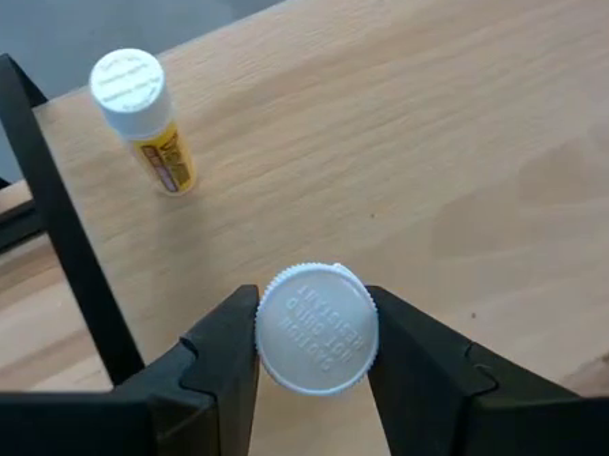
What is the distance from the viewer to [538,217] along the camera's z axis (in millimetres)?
188

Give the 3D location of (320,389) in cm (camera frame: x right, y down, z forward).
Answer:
(0.3, 3.2, 8.8)

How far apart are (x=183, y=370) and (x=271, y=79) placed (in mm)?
153

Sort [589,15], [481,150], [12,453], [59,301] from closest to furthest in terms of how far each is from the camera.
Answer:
[12,453], [481,150], [589,15], [59,301]

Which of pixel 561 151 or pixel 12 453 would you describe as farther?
pixel 561 151

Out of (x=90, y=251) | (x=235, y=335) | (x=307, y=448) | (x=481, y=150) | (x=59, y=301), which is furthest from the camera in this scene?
(x=59, y=301)

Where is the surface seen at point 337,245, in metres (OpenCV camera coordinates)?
(0.013, 0.007, 0.177)

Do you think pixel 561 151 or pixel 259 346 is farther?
pixel 561 151

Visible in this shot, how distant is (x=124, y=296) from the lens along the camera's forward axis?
0.164 m

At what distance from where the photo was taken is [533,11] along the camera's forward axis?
21.1 cm

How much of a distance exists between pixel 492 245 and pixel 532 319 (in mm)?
32

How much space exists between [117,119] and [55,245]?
0.173ft

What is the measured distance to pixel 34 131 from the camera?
0.143 metres

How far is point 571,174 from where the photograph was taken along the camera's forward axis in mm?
193

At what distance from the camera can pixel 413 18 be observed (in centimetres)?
20.4

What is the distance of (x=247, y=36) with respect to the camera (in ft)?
0.634

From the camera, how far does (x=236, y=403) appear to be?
0.230 ft

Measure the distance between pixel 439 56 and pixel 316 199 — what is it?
88 millimetres

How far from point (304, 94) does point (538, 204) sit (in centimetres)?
10.9

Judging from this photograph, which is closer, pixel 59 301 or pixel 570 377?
pixel 570 377

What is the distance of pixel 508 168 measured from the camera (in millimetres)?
191

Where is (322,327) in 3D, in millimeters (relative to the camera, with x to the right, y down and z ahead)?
(3, 20, 91)

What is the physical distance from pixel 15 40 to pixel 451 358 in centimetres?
162.4
